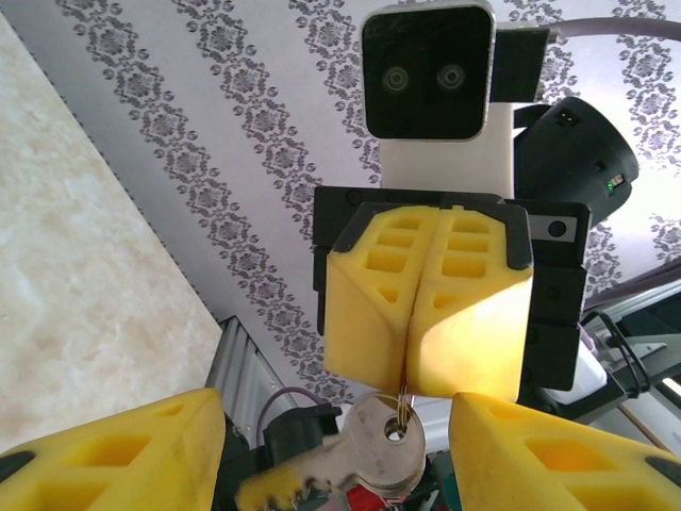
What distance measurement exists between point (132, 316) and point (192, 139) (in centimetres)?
28.2

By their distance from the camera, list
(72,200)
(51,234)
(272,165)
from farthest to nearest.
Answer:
(272,165) → (72,200) → (51,234)

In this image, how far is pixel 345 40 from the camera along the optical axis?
0.573m

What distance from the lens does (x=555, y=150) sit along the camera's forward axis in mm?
211

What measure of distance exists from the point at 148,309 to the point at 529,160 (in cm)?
42.8

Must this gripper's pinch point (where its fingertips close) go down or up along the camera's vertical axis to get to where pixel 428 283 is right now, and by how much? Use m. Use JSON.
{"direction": "up", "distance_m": 0.029}

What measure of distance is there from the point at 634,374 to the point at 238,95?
635mm

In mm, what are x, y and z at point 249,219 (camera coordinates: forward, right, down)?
(654, -131, -61)

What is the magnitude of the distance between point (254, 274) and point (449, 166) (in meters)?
0.563

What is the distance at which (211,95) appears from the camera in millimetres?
585

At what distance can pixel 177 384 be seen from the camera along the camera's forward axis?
0.468 m

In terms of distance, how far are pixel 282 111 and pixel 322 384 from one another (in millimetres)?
483

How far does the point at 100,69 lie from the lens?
0.562 metres

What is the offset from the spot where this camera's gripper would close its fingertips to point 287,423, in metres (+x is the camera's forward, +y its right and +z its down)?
(0.312, -0.045, 0.125)

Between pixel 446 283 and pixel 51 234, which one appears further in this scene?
pixel 51 234

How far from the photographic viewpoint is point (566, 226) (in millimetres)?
151

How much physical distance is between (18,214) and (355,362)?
1.280 ft

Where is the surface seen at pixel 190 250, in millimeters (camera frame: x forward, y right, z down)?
(663, -226, -13)

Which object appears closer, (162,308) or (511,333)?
(511,333)

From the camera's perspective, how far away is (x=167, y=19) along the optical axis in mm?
548

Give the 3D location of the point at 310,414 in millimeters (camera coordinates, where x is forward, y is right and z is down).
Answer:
(412, -23, 153)

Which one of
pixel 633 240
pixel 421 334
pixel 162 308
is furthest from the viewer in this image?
pixel 633 240

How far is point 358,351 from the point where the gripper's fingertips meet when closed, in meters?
0.014

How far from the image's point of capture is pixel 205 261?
2.202ft

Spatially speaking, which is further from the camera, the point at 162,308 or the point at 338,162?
the point at 338,162

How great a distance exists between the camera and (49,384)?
314mm

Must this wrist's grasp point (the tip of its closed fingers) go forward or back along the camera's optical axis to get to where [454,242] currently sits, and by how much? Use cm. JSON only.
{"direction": "forward", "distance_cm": 2.0}
